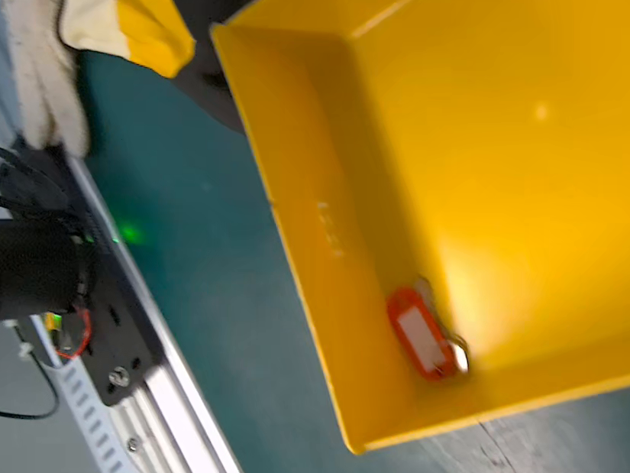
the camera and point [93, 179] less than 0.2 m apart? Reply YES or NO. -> NO
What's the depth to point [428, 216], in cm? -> The camera is 25.5 cm from point [428, 216].
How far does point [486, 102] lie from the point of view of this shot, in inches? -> 9.3 in, roughly.
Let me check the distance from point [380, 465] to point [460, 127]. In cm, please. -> They're about 17.3 cm apart.
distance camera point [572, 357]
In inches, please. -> Point [572, 357] sits about 8.3 in away.
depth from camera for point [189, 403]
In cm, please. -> Depth: 35.7 cm.
